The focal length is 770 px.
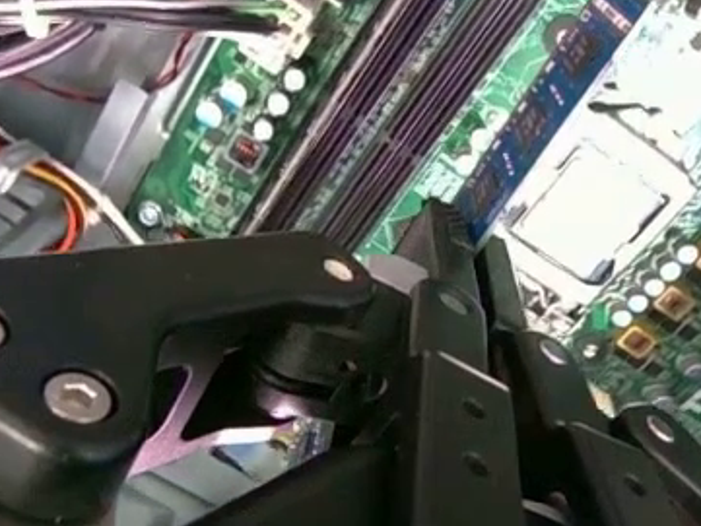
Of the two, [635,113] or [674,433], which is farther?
[635,113]

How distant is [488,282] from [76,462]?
0.312 ft

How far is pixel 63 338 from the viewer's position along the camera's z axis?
81 millimetres

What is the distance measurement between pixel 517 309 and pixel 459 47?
102mm

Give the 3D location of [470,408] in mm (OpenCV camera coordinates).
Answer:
(15, 19, 96)

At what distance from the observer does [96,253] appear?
9.7 cm

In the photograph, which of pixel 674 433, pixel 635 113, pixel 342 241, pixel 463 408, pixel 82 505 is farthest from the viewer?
pixel 342 241

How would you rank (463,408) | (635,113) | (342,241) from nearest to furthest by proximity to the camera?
(463,408) < (635,113) < (342,241)

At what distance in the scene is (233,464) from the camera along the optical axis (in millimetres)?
317

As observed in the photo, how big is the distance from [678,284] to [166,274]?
0.196 meters

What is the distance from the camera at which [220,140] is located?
0.241m

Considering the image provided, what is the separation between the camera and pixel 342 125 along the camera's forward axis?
0.752 ft

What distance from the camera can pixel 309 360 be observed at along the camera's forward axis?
113mm

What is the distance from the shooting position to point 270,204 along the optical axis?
0.233m

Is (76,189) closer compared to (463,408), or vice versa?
(463,408)

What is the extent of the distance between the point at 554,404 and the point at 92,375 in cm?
6.8

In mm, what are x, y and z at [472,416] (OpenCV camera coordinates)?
(15, 19, 93)

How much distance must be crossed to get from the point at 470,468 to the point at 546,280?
170 millimetres

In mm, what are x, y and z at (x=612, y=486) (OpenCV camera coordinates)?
(32, 27, 91)

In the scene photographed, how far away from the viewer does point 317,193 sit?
9.44 inches

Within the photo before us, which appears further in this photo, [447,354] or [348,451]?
[447,354]

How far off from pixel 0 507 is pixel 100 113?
20.2 centimetres

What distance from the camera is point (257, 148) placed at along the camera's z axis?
0.770 ft
